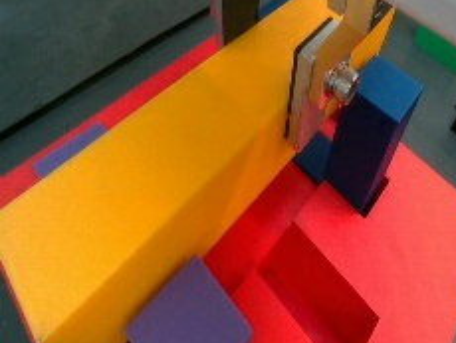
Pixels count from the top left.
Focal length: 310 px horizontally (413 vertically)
Question: If someone pokes the right side of the blue block at column 369, row 131 from the camera's perspective, does it slide farther or closer with respect to the long yellow-orange rectangular bar?
a. closer
b. farther
Answer: a

Question: Imagine walking toward the camera from a point far beyond both objects along its line of sight. Which would you reach first, the long yellow-orange rectangular bar or the green block at column 449, row 54?
a. the green block
b. the long yellow-orange rectangular bar
Answer: a

Question: Between the claim that the blue block at column 369, row 131 is further left than the green block at column 449, row 54 and the claim that the green block at column 449, row 54 is further left than the blue block at column 369, row 131, which is mistaken, the second claim or the first claim?
a. the first claim
b. the second claim
Answer: b

Question: If a text caption were centered exactly between the long yellow-orange rectangular bar and the green block at column 449, row 54, on which side of the caption would the long yellow-orange rectangular bar be: right or left?
a. right
b. left
Answer: b

Question: Ranked by vertical place in the image, with rank 1 nearest the top edge, which of the long yellow-orange rectangular bar or the green block at column 449, row 54 has the lower-numbered rank?
a. the long yellow-orange rectangular bar
b. the green block
Answer: b

Question: Sorting items by how far they are from the camera, closest first, does the green block at column 449, row 54 come after the blue block at column 369, row 131?
a. no
b. yes
Answer: b

